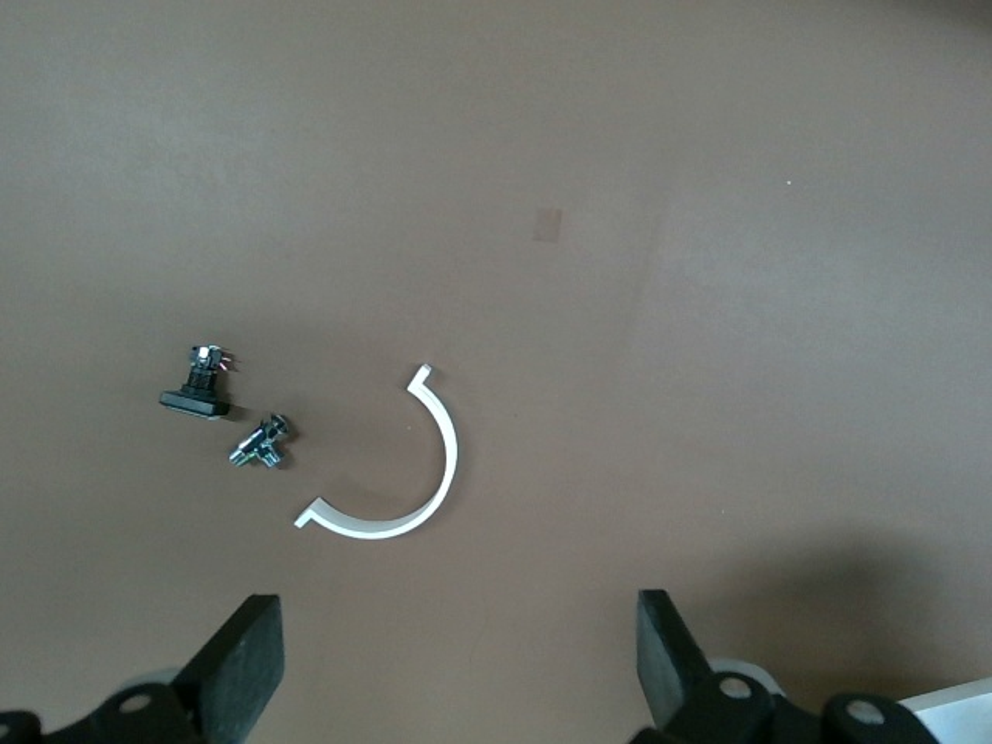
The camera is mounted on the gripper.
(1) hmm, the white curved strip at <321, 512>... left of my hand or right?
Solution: My answer: left.
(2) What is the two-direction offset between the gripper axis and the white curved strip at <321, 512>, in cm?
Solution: The gripper should go 16.0 centimeters to the left and 9.9 centimeters down.
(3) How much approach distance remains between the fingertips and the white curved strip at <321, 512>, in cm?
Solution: Looks like 39.5 centimeters.
